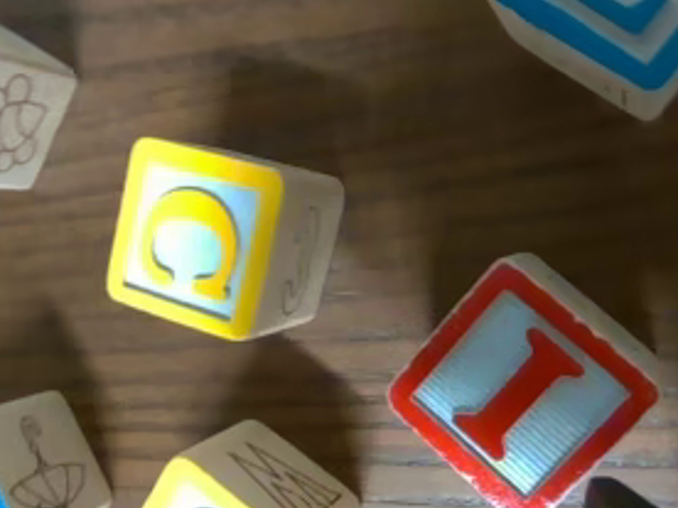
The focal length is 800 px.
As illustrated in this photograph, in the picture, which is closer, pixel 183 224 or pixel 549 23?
pixel 549 23

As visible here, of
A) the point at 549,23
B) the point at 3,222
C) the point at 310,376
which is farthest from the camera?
the point at 3,222

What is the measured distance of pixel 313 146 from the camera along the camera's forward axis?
16.0cm

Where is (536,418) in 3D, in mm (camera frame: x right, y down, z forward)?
(28, 24, 116)

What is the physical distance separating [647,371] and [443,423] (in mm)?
30

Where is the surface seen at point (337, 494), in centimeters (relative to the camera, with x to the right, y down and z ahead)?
(0.0, 4.7, 15.4)

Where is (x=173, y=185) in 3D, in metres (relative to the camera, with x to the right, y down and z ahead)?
(-0.029, -0.012, 0.136)

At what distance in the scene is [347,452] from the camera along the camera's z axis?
0.158m

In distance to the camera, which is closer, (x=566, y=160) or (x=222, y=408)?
(x=566, y=160)

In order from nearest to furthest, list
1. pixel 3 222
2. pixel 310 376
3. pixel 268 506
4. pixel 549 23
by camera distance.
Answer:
pixel 549 23 < pixel 268 506 < pixel 310 376 < pixel 3 222

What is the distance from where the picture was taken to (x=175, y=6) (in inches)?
6.69

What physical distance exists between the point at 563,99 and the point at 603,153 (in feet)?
0.039

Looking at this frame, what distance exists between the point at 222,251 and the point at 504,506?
0.197ft

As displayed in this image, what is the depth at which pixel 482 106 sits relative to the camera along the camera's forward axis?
149 mm

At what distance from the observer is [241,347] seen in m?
0.166

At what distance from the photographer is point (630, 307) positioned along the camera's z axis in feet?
0.462

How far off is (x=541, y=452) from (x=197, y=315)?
60 millimetres

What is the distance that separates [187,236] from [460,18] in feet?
0.212

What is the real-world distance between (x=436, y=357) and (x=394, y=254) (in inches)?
1.47

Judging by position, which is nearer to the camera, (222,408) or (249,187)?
(249,187)

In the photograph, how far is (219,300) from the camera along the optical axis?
0.439 feet

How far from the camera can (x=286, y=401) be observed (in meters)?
0.162

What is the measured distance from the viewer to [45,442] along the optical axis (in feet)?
0.552
